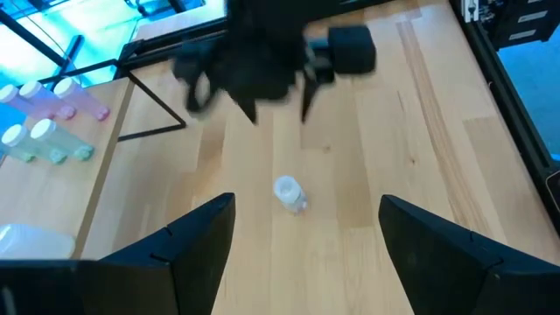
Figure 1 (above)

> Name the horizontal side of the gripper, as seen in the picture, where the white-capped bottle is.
Left.
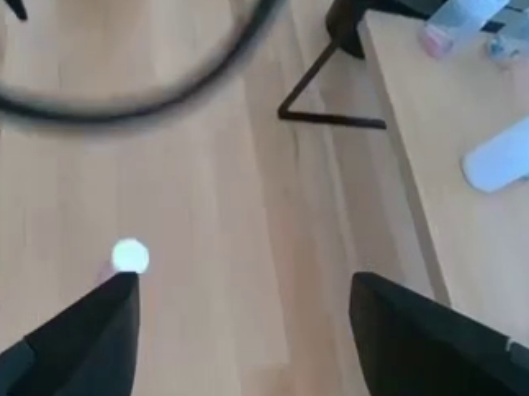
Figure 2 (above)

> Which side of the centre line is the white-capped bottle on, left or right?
Right.
